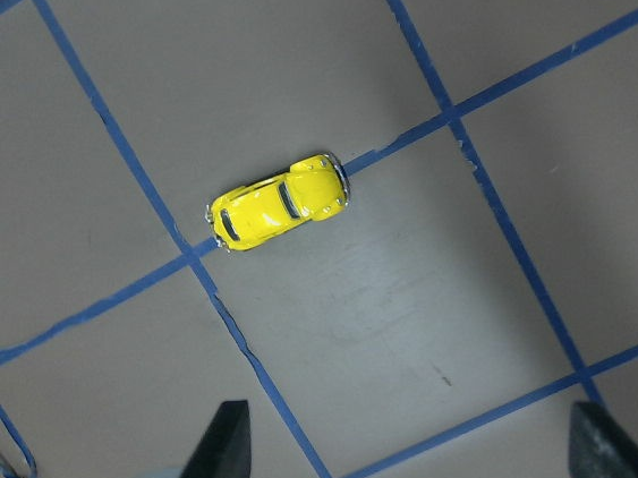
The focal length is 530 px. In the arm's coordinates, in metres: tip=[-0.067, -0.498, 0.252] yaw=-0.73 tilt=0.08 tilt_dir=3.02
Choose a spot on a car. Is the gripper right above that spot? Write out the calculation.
Car: pixel (311, 191)
Spot straight below the gripper: (405, 242)
Offset right in the image: about -0.069 m
Offset up in the image: about 0.046 m
Image right, in the arm's axes = (cos(yaw), sin(yaw)) = (cos(-0.73), sin(-0.73)) = (0.745, -0.667)
Image up, in the arm's axes = (-sin(yaw), cos(yaw)) = (0.667, 0.745)
Move = offset right * image right + offset up * image up = -0.069 * (0.745, -0.667) + 0.046 * (0.667, 0.745) = (-0.021, 0.080) m
Goal = tip + move = (-0.067, -0.498) + (-0.021, 0.080) = (-0.088, -0.418) m
Distance to move = sqrt((-0.021)^2 + 0.080^2) = 0.083 m
Lined up (within 0.02 m)? 0.083 >= 0.02, so no
